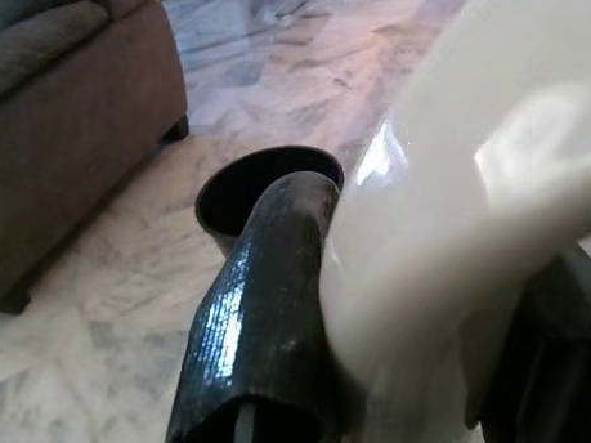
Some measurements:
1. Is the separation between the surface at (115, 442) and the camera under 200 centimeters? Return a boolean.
true
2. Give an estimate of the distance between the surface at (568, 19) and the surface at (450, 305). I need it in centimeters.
Straight line: 4.2 centimeters.
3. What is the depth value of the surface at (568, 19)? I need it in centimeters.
Its depth is about 6.3 centimeters.
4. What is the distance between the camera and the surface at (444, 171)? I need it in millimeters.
The camera is 73 millimeters from the surface at (444, 171).
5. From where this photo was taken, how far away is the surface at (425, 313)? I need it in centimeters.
Somewhere near 7.9 centimeters.
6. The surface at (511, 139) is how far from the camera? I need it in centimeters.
6.6 centimeters.
